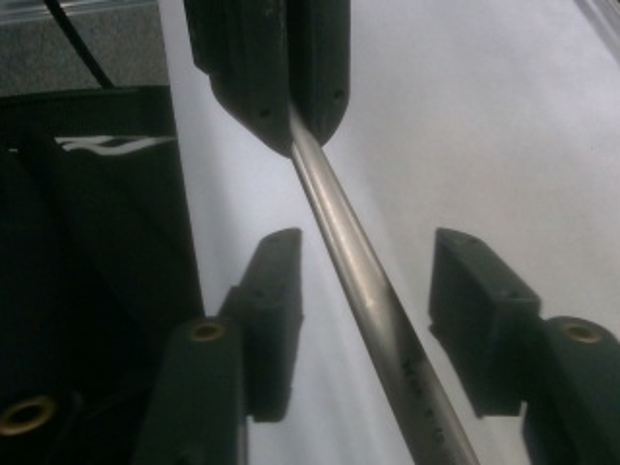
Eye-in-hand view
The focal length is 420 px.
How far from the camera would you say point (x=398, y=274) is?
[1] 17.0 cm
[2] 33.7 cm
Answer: [1]
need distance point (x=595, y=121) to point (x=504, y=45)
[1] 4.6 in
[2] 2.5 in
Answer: [2]
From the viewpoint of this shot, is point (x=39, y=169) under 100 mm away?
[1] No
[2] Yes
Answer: [1]
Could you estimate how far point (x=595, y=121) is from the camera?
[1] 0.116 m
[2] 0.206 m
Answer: [2]
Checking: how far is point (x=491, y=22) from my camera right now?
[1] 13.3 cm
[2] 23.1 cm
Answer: [2]
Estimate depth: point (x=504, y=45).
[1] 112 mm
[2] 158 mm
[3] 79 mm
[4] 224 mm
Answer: [4]
